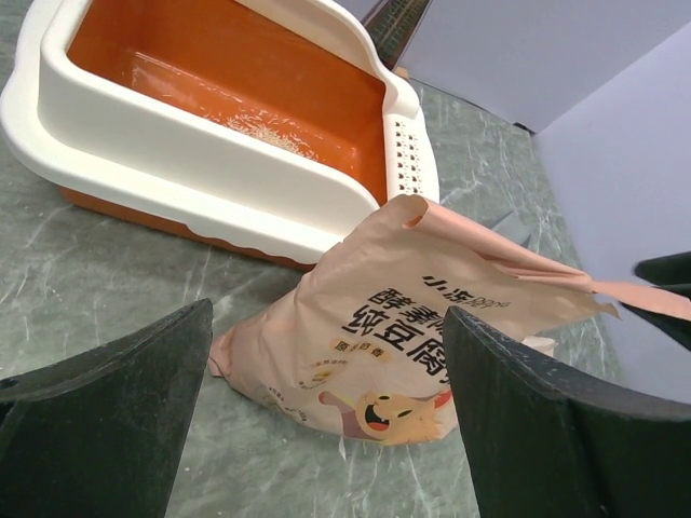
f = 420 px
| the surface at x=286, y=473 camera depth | 0.380 meters |
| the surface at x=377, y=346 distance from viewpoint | 0.296 meters |
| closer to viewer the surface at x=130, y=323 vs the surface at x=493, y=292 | the surface at x=493, y=292 |
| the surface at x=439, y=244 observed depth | 0.223 meters |
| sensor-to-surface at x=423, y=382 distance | 0.306 meters |
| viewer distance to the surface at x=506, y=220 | 0.709 meters |
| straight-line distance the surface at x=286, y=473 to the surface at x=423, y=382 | 0.169 meters |
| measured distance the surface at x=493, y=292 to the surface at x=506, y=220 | 0.511 meters |
